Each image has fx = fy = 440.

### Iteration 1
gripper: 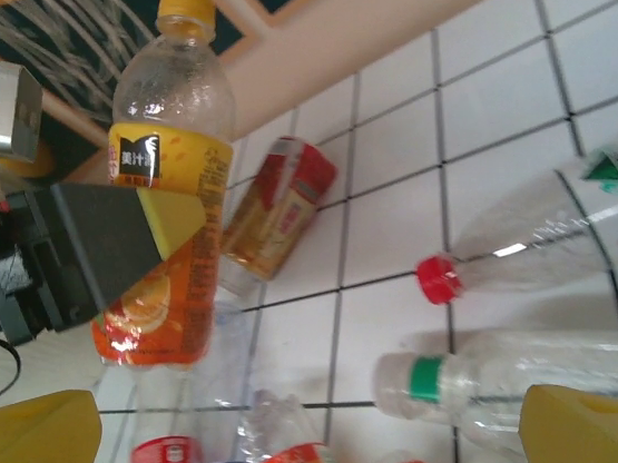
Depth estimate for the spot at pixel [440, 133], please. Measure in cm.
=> Approximately 40.8 cm
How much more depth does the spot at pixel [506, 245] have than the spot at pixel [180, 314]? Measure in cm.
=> Approximately 3.6 cm

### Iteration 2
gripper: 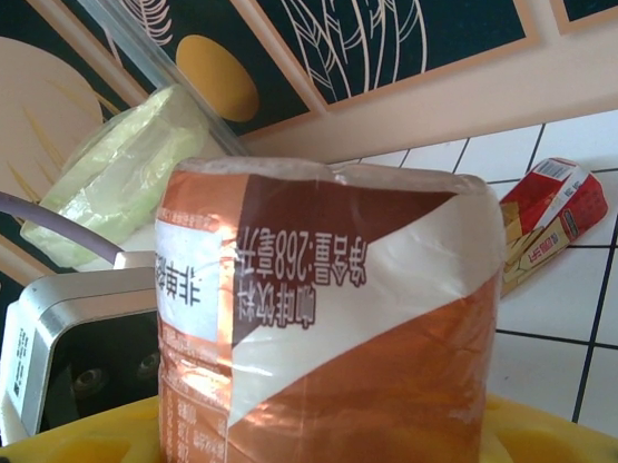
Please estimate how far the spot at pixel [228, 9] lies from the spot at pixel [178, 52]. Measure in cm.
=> Approximately 16.9 cm
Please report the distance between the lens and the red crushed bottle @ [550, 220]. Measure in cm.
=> Approximately 38.9 cm
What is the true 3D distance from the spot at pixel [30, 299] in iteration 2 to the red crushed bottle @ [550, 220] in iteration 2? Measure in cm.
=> Approximately 40.0 cm
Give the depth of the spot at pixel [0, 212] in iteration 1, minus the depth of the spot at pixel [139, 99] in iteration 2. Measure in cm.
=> -62.2 cm

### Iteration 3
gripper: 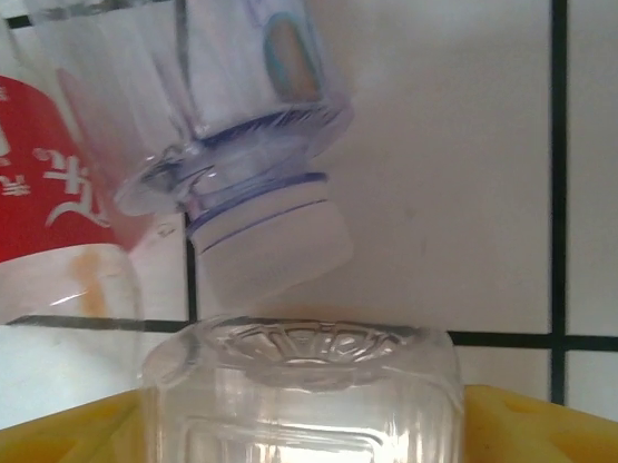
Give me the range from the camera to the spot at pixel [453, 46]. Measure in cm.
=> Approximately 11.3 cm

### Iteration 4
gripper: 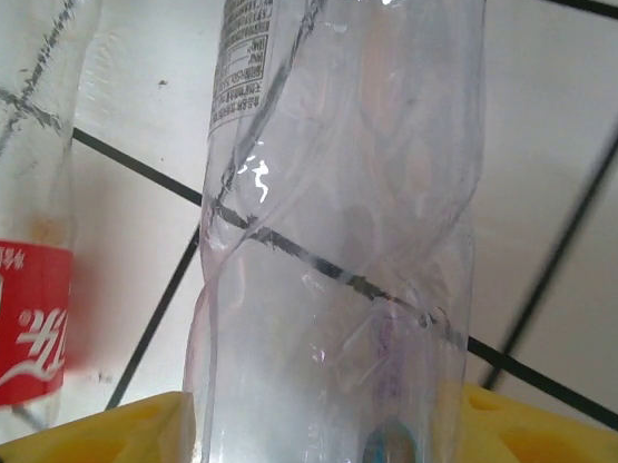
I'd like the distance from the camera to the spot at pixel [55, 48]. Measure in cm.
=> Approximately 17.6 cm
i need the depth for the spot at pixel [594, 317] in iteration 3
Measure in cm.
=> Approximately 10.6 cm
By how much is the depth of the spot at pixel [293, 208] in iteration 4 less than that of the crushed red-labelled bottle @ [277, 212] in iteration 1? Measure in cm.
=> 29.9 cm
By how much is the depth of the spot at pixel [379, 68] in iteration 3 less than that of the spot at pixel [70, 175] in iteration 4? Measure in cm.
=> 4.8 cm
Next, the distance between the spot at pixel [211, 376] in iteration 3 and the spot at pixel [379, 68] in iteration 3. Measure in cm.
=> Approximately 8.7 cm
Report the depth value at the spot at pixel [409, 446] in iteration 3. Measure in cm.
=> Approximately 8.6 cm
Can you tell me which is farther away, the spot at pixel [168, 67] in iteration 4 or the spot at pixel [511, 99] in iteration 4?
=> The spot at pixel [168, 67] in iteration 4
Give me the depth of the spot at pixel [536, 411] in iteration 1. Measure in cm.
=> Approximately 8.6 cm
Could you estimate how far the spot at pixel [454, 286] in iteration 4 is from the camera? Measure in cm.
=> Approximately 12.0 cm
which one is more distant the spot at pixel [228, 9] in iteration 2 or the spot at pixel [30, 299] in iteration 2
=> The spot at pixel [228, 9] in iteration 2
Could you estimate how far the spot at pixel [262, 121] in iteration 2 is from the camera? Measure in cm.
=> Approximately 83.4 cm
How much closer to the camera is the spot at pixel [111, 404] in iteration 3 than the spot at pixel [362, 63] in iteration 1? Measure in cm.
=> 47.1 cm
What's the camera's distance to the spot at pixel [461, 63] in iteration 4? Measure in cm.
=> Approximately 13.0 cm
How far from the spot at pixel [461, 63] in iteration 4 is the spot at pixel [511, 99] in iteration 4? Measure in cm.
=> Approximately 1.8 cm
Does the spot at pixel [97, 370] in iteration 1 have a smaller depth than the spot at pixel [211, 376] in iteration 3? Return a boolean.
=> False
